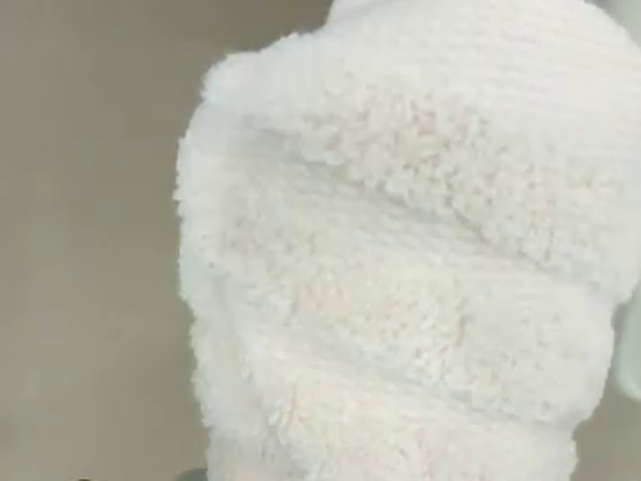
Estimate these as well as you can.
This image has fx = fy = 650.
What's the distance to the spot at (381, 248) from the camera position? 0.077 m
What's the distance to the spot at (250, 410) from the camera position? 0.086 m
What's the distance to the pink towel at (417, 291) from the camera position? 0.077 m
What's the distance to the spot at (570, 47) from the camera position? 0.073 m
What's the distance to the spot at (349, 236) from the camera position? 0.078 m
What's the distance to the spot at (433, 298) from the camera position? 0.076 m
